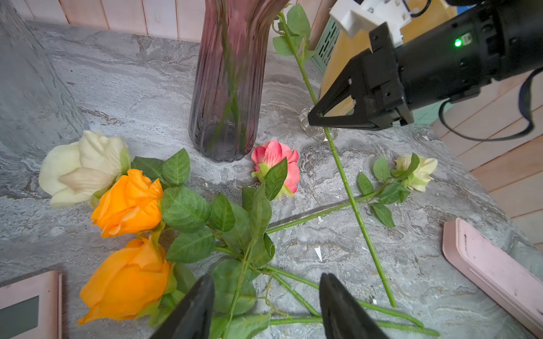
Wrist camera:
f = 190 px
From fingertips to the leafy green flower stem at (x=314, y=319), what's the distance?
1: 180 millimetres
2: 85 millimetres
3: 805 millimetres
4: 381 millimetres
1
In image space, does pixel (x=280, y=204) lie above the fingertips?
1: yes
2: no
1
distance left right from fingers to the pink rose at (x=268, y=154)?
3 millimetres right
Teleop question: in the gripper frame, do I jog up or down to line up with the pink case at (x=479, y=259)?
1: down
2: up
1
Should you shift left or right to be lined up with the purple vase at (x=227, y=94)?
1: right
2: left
2
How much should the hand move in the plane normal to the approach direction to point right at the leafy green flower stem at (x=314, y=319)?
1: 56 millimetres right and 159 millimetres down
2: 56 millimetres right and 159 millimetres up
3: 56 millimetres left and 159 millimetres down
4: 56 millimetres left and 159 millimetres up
1
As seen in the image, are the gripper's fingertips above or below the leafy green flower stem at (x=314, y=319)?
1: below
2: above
2
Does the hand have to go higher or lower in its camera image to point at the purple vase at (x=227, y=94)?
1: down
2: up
2
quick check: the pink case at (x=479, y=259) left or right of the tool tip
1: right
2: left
1
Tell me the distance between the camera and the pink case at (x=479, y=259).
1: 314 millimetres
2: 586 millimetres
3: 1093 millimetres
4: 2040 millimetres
1
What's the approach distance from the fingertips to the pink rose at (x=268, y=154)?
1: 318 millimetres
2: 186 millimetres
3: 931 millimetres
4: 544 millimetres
2
